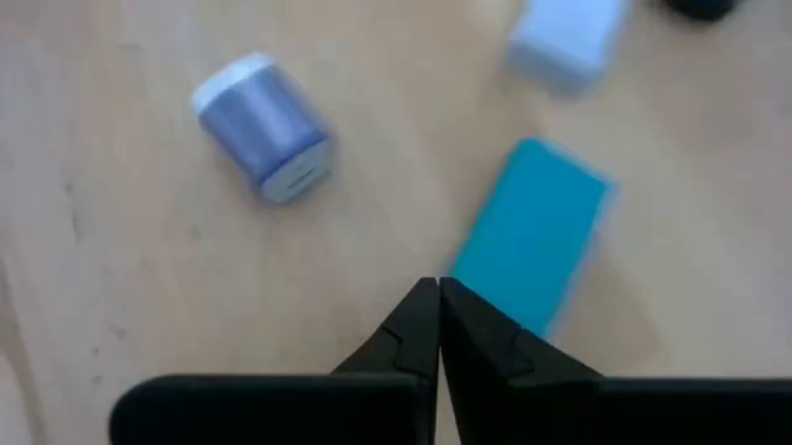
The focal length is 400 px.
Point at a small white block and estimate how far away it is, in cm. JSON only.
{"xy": [564, 32], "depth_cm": 15.6}
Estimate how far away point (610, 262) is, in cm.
14.9
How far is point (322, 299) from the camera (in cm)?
13.5
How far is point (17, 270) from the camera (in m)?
0.13
